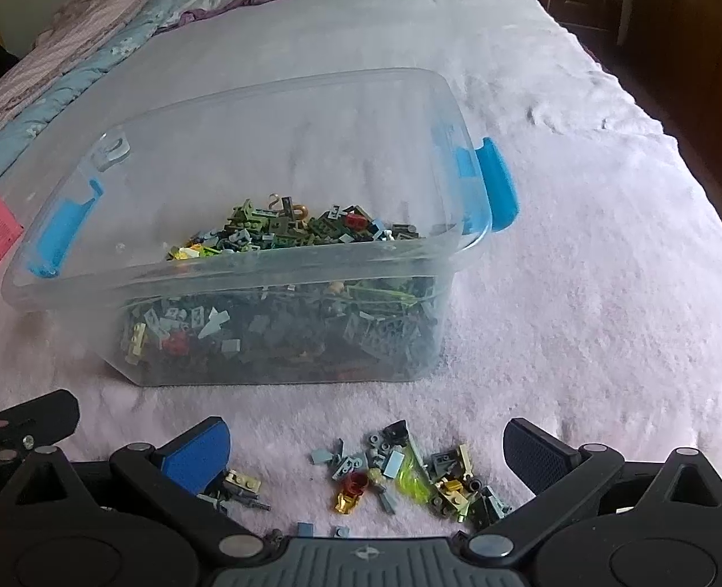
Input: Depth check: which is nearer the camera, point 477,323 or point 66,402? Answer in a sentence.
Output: Point 66,402 is closer to the camera.
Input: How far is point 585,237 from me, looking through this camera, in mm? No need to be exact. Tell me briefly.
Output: 336 mm from the camera.
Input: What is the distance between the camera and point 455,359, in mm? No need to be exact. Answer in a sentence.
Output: Point 455,359 sits about 281 mm away.
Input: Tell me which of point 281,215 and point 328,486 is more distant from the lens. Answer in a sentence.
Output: That would be point 281,215.
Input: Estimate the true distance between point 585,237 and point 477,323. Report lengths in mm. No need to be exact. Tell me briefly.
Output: Best guess: 140 mm.
